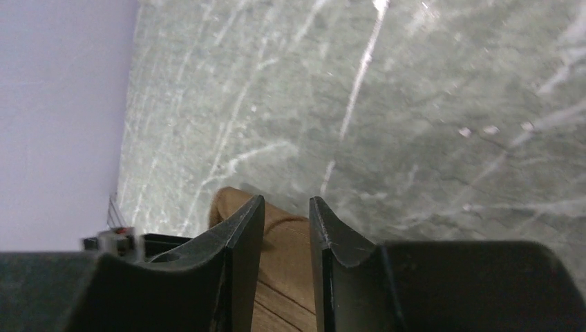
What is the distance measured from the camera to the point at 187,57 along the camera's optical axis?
36.3cm

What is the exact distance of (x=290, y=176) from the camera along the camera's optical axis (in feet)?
0.756

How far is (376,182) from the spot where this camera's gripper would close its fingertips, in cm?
5.9

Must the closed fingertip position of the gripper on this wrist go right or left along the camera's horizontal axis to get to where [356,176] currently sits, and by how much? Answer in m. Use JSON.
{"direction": "right", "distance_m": 0.042}

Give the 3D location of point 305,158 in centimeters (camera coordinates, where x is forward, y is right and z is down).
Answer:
(21.9, 0.5, -0.4)

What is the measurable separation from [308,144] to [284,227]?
2.55 inches

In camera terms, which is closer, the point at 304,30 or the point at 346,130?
the point at 346,130

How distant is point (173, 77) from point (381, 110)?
1.046 ft

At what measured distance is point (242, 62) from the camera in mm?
276

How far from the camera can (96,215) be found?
63.6 cm

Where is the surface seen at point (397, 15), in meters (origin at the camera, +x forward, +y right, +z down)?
(0.166, 0.055, -0.083)

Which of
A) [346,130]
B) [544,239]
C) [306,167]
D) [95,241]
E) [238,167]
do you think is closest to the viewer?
[544,239]

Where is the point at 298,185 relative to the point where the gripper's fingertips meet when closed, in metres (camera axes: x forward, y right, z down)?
(0.074, 0.006, -0.004)

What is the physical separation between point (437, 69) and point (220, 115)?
0.217m

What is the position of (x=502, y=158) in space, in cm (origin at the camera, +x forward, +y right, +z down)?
(13.0, 9.0, -0.3)

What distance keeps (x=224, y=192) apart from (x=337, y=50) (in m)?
0.165

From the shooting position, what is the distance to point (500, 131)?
0.131 m

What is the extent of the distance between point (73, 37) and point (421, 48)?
1.866 ft

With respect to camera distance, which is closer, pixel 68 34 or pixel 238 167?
pixel 238 167

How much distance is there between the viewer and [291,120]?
0.752 feet

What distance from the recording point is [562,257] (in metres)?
0.116

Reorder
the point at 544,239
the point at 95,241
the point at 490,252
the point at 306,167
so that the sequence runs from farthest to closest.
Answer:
the point at 306,167
the point at 95,241
the point at 544,239
the point at 490,252

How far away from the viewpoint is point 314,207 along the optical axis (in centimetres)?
12.1

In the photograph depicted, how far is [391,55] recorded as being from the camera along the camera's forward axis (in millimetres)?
169

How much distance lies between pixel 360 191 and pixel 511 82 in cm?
9.4

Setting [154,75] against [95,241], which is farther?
[154,75]

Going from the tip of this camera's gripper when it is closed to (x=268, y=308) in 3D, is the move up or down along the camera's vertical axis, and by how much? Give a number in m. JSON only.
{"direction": "down", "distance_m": 0.098}
